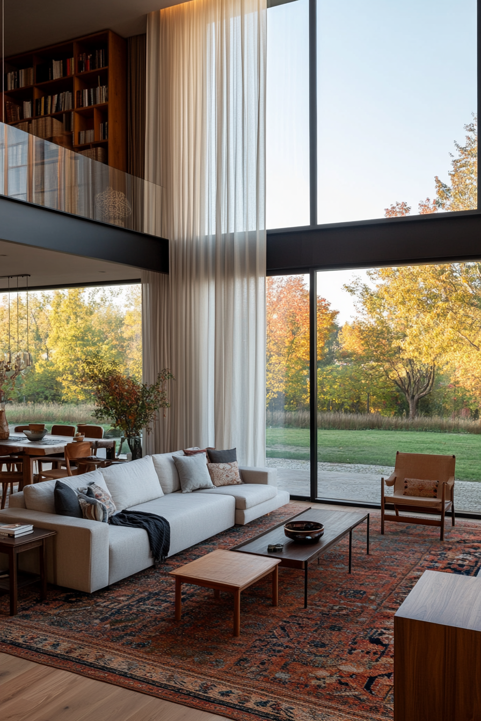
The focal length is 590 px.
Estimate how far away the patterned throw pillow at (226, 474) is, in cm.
643.4
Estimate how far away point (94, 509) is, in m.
4.57
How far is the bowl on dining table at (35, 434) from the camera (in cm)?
705.9
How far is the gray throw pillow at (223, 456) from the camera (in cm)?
655.1
